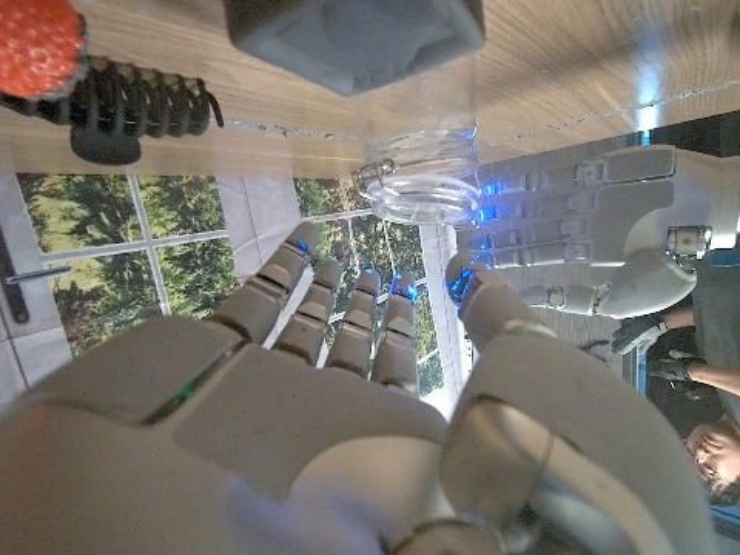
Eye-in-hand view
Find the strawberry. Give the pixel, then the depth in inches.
(6, 43), 4.8 inches
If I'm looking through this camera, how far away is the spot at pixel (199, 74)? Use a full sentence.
The distance from the camera to the spot at pixel (199, 74) is 8.9 inches.
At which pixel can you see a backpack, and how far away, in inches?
The camera can't see the backpack from here.
